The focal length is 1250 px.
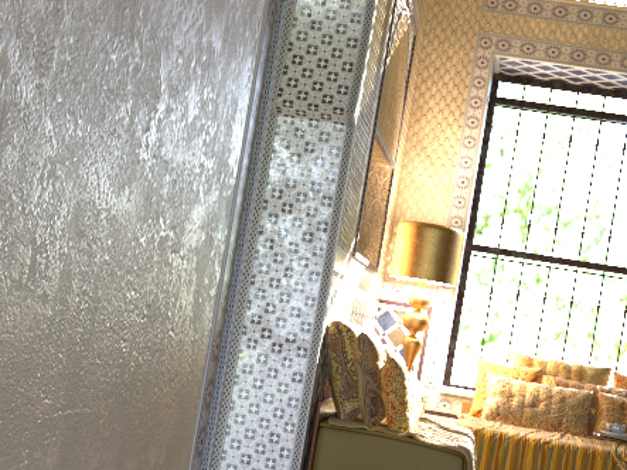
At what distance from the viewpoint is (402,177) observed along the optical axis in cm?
1477

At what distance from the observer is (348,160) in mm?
9768

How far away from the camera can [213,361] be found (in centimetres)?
609

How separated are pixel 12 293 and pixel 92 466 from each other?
117 centimetres

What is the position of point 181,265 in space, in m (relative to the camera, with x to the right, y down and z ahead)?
(-0.55, 0.13, 5.24)

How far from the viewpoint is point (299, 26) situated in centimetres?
991

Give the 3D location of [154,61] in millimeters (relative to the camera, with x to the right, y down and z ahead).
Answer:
(-553, -603, 4452)

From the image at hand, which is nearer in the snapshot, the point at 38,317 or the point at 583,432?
the point at 38,317

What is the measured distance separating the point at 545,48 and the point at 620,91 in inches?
54.8

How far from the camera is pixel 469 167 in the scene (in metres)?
14.7

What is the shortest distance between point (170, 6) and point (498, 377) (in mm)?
9875

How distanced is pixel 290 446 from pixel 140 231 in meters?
5.35

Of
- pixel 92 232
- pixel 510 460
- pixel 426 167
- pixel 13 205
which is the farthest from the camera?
pixel 426 167

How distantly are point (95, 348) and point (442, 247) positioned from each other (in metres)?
9.52

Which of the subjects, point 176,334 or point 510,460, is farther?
point 510,460

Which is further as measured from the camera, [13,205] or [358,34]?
[358,34]

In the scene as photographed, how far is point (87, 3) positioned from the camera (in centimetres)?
371

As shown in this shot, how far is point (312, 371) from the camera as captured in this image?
965cm

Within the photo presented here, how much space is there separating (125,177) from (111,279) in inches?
13.8

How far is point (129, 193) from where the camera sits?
438 cm

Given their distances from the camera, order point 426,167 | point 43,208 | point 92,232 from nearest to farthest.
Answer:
1. point 43,208
2. point 92,232
3. point 426,167

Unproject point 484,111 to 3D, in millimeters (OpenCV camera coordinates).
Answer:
(2002, -1440, 14701)

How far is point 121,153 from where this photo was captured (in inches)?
166
